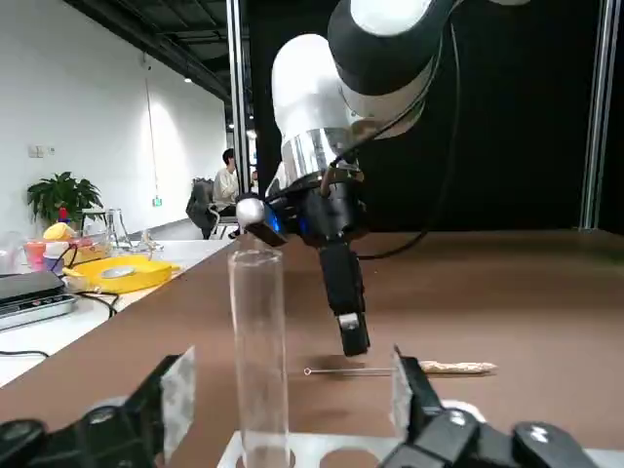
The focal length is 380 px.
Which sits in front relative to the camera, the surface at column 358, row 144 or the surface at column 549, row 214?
surface at column 358, row 144

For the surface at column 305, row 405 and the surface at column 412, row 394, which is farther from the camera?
surface at column 305, row 405

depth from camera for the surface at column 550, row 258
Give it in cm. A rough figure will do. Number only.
85

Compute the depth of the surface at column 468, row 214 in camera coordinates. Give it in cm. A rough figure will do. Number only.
128

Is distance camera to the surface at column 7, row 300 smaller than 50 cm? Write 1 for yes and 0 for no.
0

